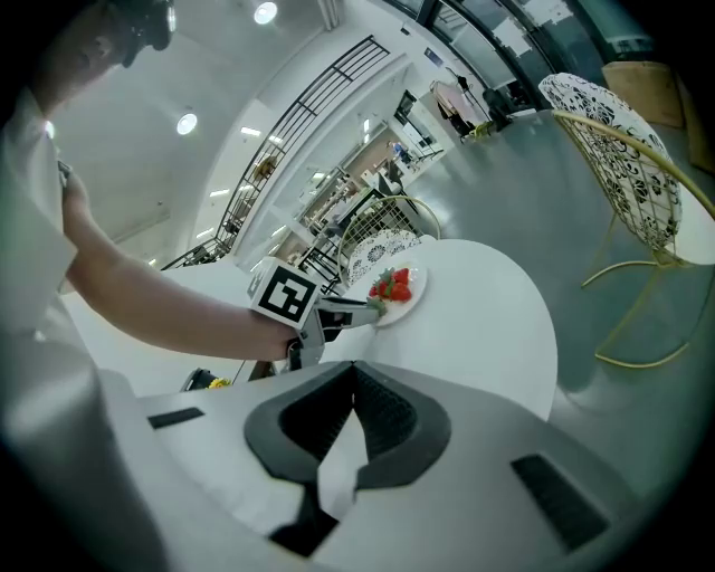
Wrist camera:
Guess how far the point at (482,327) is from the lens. ~15 cm.
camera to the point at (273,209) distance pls ~427 cm.
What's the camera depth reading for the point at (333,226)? ~213 cm.
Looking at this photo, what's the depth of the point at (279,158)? ~378 cm.
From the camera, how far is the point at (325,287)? ~299 cm.
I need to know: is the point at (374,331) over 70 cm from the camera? No.
